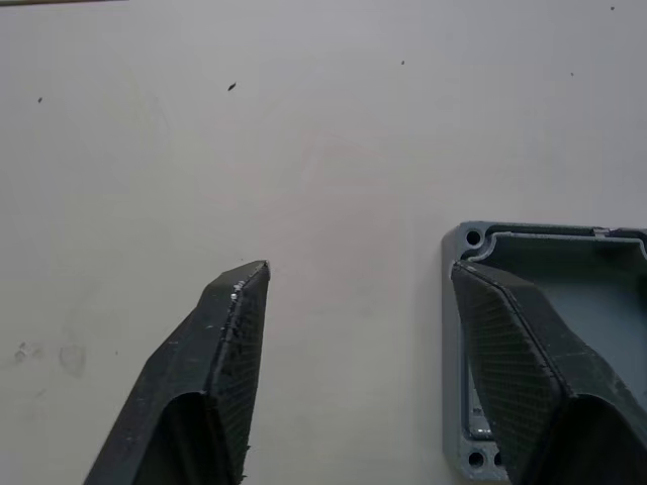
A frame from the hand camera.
is the lid seen at (566, 332) closer than 20 cm to the camera Yes
In the actual world, point (609, 257) is how far from the lid seen at (566, 332) in cm? 8.9 cm
Looking at this photo, what's the depth of point (165, 120) in cm? 15.2 cm
Range to point (467, 350) in cm? 9.1 cm
From where this photo was taken, how far away is point (392, 217) in cm? 14.4 cm
From the camera's viewpoint, is point (378, 278) closer in than point (496, 380)? No
Based on this photo, what's the distance between point (467, 350) and point (165, 120) in cm? 13.3 cm
